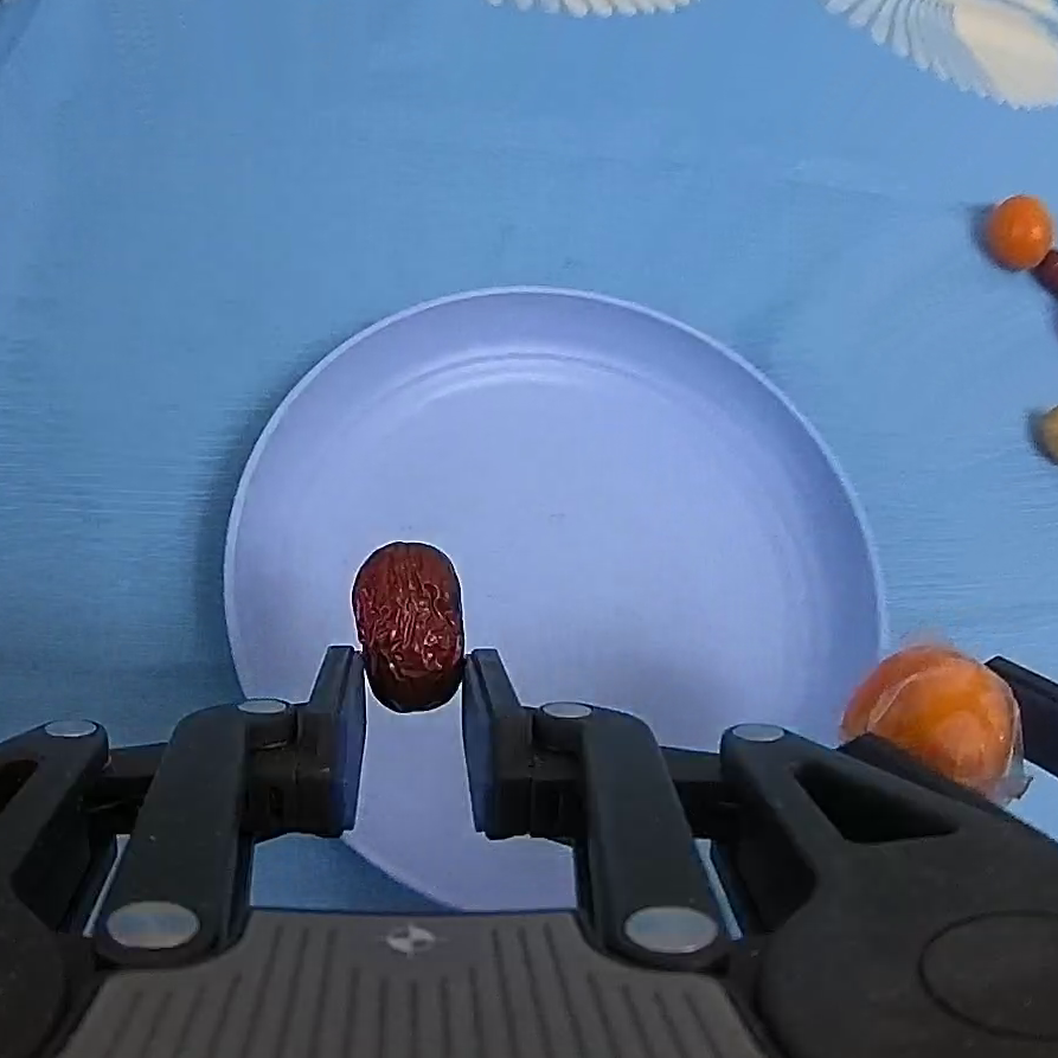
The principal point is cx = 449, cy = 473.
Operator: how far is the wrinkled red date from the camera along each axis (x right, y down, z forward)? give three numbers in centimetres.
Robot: [-0.2, 3.2, 15.0]
